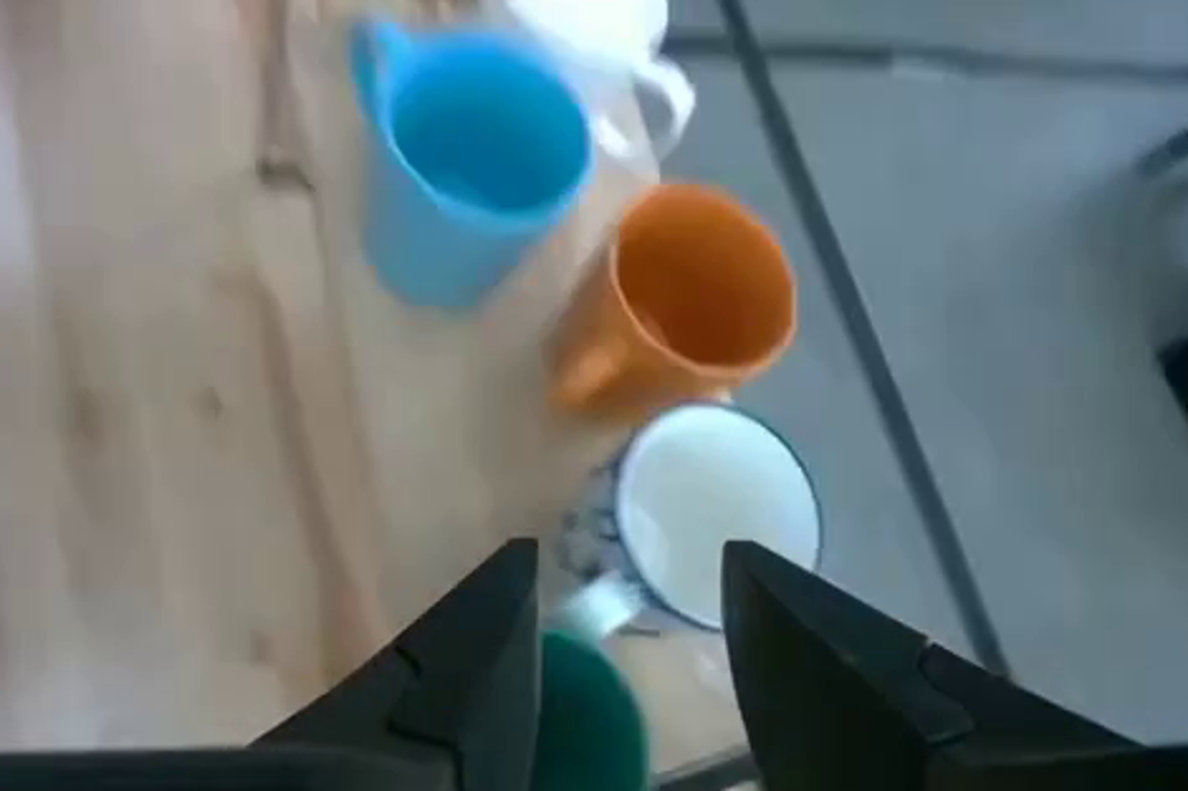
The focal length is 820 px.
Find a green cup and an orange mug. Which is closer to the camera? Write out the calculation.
Green cup: at (610, 756), depth ≈ 26.7 cm
Orange mug: at (643, 370), depth ≈ 32.7 cm
Compare the depths: 26.7 < 32.7
Closer to the camera: green cup
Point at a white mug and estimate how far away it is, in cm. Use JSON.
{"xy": [698, 486], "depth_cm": 29.4}
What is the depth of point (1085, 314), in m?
2.18
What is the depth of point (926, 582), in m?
1.70
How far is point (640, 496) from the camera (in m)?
0.28
